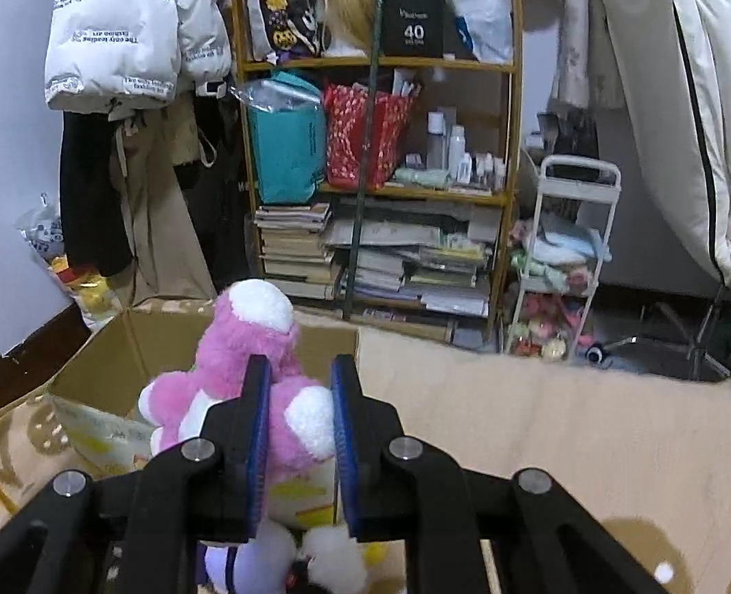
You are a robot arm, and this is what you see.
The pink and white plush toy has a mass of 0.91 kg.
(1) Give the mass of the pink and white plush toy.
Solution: The pink and white plush toy has a mass of 0.91 kg.
(2) Do you think the white cart at x=563, y=257 or the box at x=138, y=353 is closer to the camera?
Solution: Depth-wise, of the white cart at x=563, y=257 and the box at x=138, y=353, the nearer is the box.
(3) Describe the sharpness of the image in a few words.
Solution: Somewhat soft and grainy
(4) Looking at this photo, is the white plush at x=337, y=560 farther from the camera than the beige patterned rug at x=611, y=457? (yes/no)
Solution: no
(5) As seen in the photo, which lies farther from the camera: the purple plush at x=261, y=566 or the wooden shelf at x=385, y=189?
Solution: Between the purple plush at x=261, y=566 and the wooden shelf at x=385, y=189, the one lying at greater depth is the wooden shelf.
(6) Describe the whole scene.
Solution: A black two-fingered gripper is at a pink and white plush toy, with an open cardboard box behind it on a beige patterned surface. In the background, a shelving unit holds bags, bottles and stacks of books and papers, with clothes hanging to the left and a small white cart to the right.
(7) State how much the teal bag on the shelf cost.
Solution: The photo doesn't show what the teal bag cost, so I can't tell.
(8) how far away is the point at x=161, y=166 from the white plush at x=337, y=560
Roughly is fine.
Solution: The straight-line distance between the white plush at x=337, y=560 and the point at x=161, y=166 is 1032 mm.
